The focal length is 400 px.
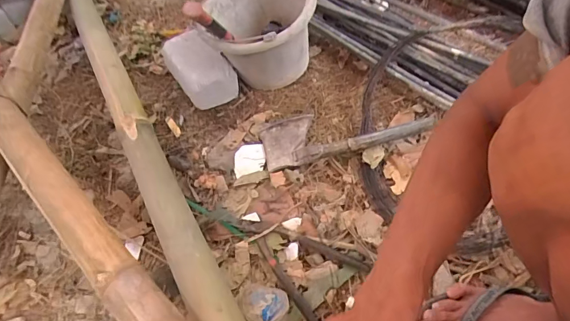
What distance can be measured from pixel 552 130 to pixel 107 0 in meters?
1.201

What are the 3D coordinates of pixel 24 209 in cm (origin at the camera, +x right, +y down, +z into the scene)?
(-48.7, 9.0, 76.6)

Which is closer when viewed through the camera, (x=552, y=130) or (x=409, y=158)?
(x=552, y=130)

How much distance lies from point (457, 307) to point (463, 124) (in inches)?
11.93

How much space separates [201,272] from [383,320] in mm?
287

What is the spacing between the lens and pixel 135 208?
754 millimetres

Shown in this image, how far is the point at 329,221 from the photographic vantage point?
69.0cm

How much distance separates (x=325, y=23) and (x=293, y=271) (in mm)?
578

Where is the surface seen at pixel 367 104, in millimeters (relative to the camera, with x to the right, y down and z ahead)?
(171, -116, 814)

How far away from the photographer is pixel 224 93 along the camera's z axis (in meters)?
0.854

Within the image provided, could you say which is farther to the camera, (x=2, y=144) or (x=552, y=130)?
(x=2, y=144)

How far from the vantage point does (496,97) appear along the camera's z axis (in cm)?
35.9

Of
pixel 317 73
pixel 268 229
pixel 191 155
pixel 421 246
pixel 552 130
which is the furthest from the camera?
pixel 317 73

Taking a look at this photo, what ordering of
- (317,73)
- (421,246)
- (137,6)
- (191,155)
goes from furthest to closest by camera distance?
1. (137,6)
2. (317,73)
3. (191,155)
4. (421,246)

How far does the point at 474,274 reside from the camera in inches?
23.60

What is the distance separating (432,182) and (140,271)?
0.376 meters

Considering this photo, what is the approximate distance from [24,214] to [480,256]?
79.8cm

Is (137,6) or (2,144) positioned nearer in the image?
(2,144)

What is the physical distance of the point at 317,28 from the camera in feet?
3.061

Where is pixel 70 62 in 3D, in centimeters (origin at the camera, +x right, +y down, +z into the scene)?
(-54.3, -24.8, 102.1)

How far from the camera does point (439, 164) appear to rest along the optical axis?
0.379 meters

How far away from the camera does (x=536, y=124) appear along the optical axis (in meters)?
0.219

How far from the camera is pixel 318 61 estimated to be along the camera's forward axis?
917 mm
